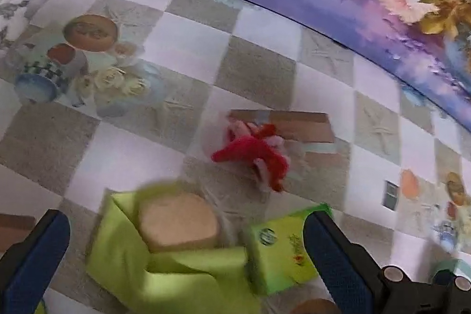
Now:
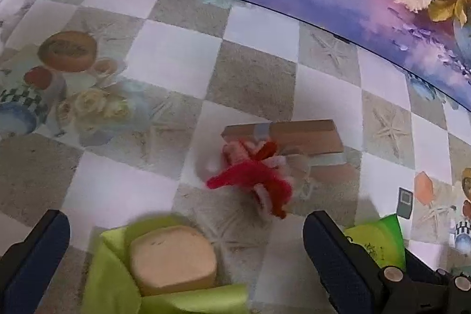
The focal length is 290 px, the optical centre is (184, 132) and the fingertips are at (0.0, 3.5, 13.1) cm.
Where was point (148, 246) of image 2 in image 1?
[156, 207]
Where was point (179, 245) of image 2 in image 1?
[185, 209]
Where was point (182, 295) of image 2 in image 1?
[186, 253]
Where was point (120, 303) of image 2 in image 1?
[128, 259]
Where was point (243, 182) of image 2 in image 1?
[245, 157]
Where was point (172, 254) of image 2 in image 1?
[178, 216]
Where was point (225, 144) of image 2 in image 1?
[230, 124]
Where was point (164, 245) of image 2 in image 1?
[171, 207]
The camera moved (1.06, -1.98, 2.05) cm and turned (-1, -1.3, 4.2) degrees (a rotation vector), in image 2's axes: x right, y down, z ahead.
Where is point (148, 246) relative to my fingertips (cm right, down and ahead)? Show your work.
Same point in image 1: (156, 207)
Lens distortion: too large to triangulate
Depth: about 15.0 cm
Right of the camera: about -2.0 cm
Down from the camera: about 6.3 cm
Offset = (right, down, depth) - fingertips = (-2.0, 6.3, 15.0) - (0.0, 3.5, 13.1) = (-2.0, 2.8, 1.9) cm
Would the fingertips close on that exact spot? no
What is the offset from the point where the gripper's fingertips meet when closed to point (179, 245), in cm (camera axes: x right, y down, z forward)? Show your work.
Same point in image 1: (185, 209)
Lens distortion: too large to triangulate
Depth: about 15.2 cm
Right of the camera: about -0.3 cm
Down from the camera: about 6.3 cm
Offset = (right, down, depth) - fingertips = (-0.3, 6.3, 15.2) - (0.0, 3.5, 13.1) = (-0.3, 2.8, 2.1) cm
Would the fingertips close on that exact spot? no
